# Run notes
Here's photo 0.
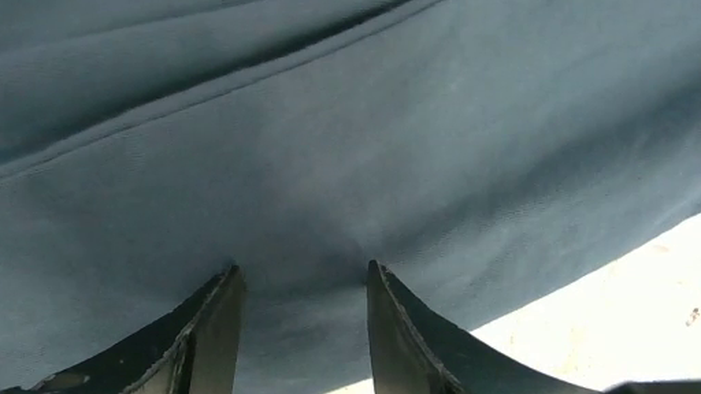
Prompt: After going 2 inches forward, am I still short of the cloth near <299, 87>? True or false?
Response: False

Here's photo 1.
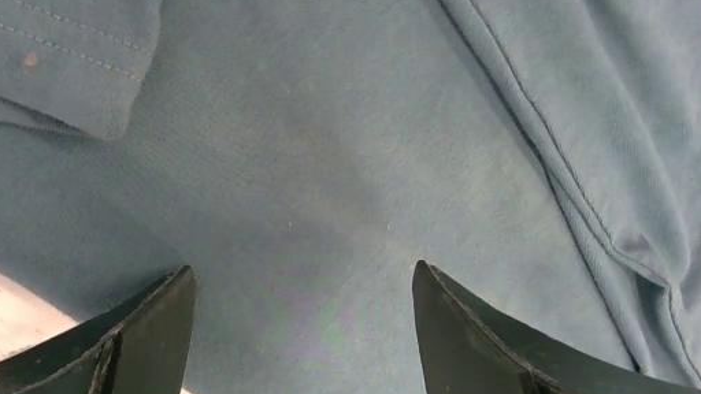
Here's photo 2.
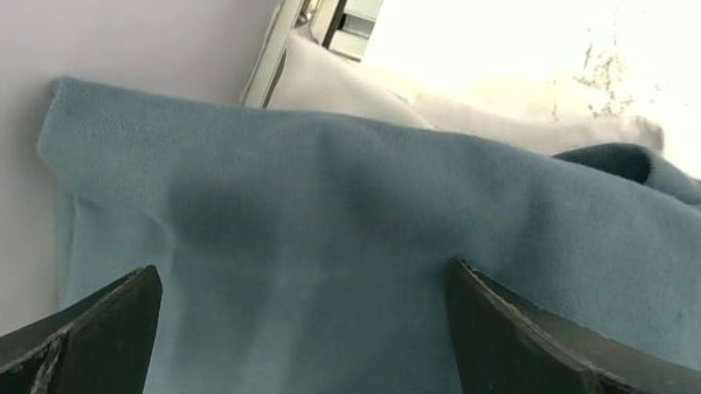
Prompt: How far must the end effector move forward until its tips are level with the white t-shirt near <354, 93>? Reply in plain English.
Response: Looks like 3.2 inches.

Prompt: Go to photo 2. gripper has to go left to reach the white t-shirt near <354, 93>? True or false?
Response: False

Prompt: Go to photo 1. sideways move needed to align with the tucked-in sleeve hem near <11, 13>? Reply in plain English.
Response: 2.6 inches left, more or less.

